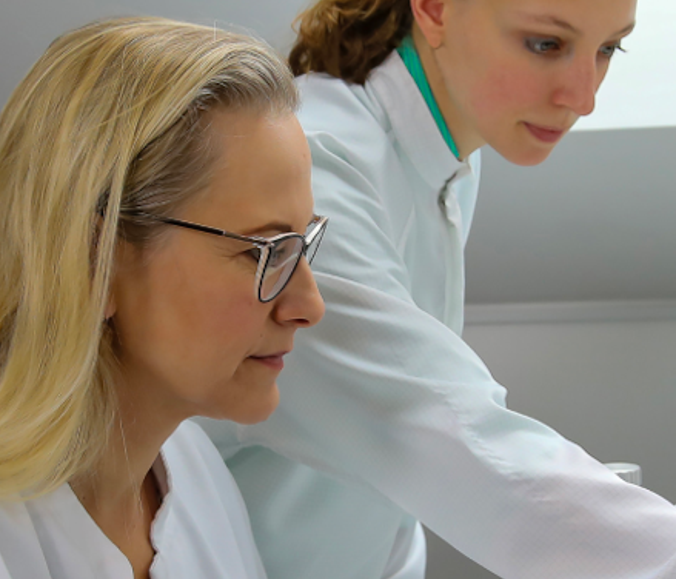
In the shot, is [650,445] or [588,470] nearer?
[588,470]

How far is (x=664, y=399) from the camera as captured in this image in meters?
2.26

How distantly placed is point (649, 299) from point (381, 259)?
1.23 m

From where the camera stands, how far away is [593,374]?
7.52 ft

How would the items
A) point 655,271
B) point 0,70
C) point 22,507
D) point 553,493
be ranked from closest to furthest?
point 22,507 → point 553,493 → point 0,70 → point 655,271

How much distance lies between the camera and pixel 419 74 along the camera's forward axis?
1.29 meters

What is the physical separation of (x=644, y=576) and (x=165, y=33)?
0.51 metres

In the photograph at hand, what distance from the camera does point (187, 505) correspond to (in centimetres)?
105

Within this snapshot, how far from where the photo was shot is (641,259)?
85.3 inches

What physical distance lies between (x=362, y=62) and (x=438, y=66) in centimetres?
8

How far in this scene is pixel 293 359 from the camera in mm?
1097

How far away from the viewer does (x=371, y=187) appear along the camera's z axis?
47.6 inches

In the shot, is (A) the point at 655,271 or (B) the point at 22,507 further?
(A) the point at 655,271

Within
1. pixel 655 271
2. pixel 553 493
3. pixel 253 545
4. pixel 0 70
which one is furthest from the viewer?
pixel 655 271

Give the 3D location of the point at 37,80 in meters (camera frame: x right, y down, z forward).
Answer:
(-0.20, -0.14, 0.92)

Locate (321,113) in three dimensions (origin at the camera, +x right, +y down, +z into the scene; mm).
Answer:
(-14, -161, 1253)

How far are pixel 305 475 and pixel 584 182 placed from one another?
2.95 feet

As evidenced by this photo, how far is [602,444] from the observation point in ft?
7.52

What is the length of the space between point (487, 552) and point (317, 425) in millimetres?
186

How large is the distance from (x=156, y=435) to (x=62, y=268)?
167 mm

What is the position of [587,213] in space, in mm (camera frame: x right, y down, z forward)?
(391, -119, 2064)

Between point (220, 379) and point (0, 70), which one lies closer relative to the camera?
point (220, 379)

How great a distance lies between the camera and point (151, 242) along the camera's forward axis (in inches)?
35.1
